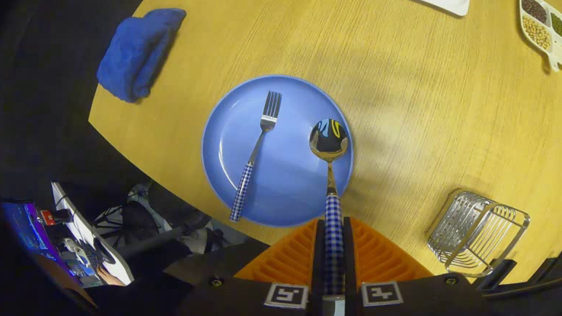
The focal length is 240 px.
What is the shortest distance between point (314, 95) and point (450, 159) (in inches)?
8.06

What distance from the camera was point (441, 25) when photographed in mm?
234

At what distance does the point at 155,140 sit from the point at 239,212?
23.7 cm

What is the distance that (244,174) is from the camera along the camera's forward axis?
31.2cm

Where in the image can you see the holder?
[477,231]

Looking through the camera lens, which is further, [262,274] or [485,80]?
[485,80]

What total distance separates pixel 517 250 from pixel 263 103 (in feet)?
1.616

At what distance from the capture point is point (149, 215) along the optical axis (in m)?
1.163

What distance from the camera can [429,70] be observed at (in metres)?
0.251

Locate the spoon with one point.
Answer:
[330,171]

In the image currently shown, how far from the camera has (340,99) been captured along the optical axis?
11.62 inches

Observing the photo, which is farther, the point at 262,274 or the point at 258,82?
the point at 258,82

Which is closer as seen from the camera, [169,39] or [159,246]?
[169,39]

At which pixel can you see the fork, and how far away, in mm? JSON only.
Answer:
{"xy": [255, 156], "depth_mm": 318}

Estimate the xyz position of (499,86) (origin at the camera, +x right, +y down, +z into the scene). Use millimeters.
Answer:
(299, -108, 214)

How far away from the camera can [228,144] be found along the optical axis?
1.108ft

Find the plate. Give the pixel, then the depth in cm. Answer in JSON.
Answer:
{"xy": [287, 178], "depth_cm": 31.9}

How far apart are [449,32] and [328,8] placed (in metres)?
0.190

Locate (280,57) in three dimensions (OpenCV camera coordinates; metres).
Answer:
(-0.006, -0.164, 0.318)

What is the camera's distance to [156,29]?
33.0cm

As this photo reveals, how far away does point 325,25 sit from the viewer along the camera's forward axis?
0.962 feet
